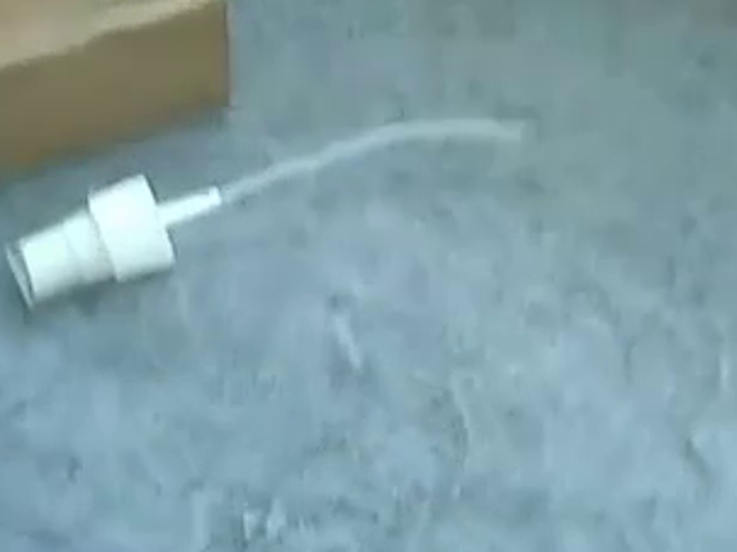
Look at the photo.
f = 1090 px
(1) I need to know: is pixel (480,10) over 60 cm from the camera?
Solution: nope
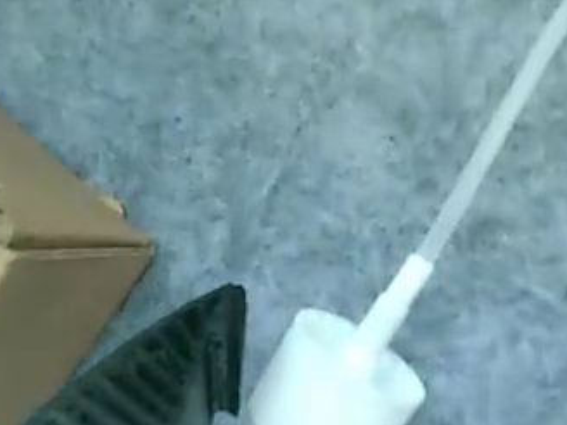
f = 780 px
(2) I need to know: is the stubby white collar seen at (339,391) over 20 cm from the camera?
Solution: nope
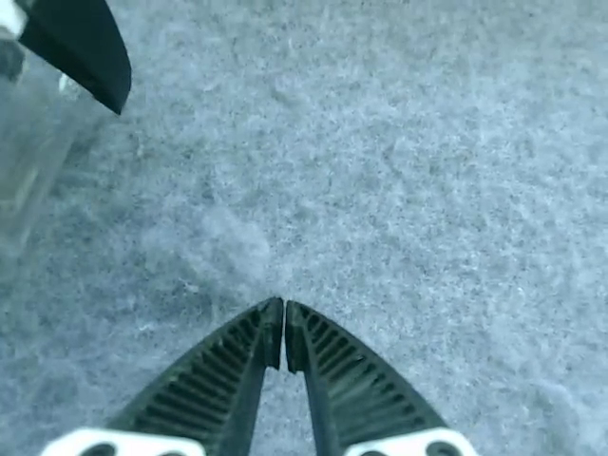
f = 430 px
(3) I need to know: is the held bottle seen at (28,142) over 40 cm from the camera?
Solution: nope
